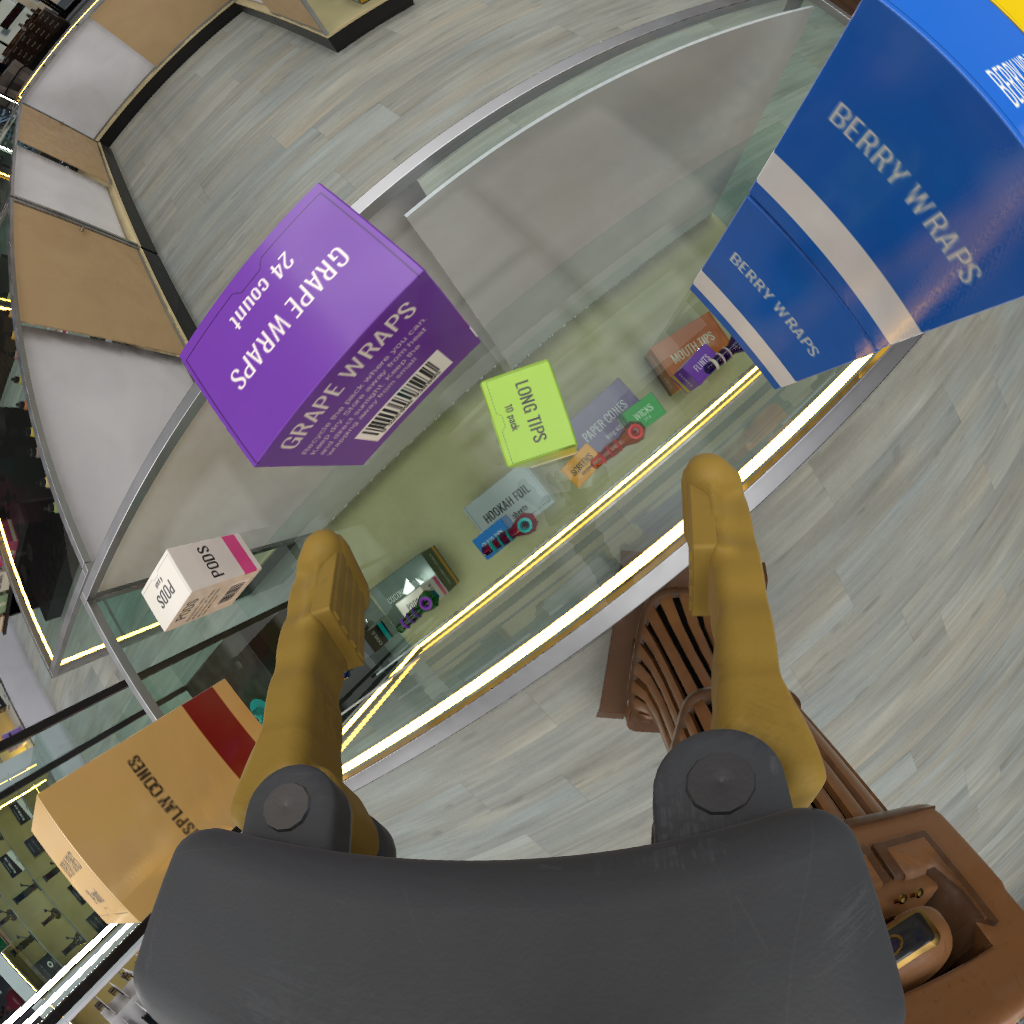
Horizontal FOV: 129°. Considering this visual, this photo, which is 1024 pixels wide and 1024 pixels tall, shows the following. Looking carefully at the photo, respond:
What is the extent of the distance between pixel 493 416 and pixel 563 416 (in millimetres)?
37

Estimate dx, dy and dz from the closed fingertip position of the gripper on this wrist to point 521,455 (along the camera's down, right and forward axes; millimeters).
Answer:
(-36, 5, 104)

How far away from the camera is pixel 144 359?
3.789 ft

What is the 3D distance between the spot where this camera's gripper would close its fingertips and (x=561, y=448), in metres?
0.11

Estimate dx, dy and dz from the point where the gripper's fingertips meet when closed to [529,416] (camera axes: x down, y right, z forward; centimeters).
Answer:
(-5.7, 0.9, 10.2)

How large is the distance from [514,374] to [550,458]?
0.08 metres

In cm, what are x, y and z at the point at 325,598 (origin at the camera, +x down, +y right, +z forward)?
(2.2, -4.7, 10.7)

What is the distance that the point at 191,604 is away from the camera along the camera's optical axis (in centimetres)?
35.1

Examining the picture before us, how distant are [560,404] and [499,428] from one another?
35mm

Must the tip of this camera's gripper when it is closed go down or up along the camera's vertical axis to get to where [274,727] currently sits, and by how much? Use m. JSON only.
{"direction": "down", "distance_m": 0.036}

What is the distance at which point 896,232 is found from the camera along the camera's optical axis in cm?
12.3

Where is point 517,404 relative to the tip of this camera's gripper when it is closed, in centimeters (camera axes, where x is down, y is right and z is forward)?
(-6.3, 0.3, 10.2)

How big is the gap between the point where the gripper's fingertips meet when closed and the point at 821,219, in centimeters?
22.6

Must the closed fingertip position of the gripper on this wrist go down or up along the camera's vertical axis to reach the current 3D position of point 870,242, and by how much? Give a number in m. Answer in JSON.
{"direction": "up", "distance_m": 0.136}

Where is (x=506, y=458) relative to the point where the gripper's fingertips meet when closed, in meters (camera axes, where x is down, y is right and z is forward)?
(-0.034, -0.003, 0.106)

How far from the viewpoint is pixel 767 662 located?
63 millimetres

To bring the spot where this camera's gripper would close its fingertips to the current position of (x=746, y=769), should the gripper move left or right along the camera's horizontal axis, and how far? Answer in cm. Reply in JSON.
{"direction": "right", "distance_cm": 3.0}

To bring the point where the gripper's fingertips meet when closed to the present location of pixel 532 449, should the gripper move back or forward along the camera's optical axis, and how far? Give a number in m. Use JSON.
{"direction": "forward", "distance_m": 0.103}

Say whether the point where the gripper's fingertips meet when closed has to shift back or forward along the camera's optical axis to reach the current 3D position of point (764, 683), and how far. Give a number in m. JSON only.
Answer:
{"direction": "back", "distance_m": 0.076}

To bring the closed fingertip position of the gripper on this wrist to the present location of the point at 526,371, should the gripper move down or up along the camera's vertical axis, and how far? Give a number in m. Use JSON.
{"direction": "up", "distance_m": 0.081}
